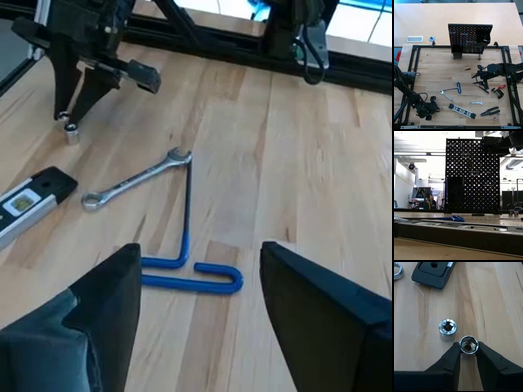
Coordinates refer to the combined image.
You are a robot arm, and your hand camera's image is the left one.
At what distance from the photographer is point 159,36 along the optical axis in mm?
598

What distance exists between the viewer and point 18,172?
378 mm

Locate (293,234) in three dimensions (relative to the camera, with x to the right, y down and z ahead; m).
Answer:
(0.100, 0.040, 0.373)

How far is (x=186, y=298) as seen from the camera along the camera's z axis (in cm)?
31.0

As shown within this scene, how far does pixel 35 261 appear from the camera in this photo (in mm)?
312

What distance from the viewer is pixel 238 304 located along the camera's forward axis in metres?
0.314

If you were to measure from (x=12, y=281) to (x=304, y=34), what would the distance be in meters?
0.554

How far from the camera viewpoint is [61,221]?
0.344 meters

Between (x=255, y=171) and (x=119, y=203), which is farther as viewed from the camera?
(x=255, y=171)

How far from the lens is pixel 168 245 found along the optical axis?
13.53 inches

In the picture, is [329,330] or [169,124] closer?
[329,330]

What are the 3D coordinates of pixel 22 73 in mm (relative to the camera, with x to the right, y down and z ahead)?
(-259, -183, 506)

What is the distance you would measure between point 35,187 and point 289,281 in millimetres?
326

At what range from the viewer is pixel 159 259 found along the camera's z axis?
12.81 inches

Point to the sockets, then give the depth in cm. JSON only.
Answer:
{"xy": [73, 132], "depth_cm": 41.2}

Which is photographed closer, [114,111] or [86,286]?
[86,286]

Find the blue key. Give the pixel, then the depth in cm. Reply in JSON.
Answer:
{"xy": [196, 285], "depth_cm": 31.3}

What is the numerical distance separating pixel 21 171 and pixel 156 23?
0.390 meters
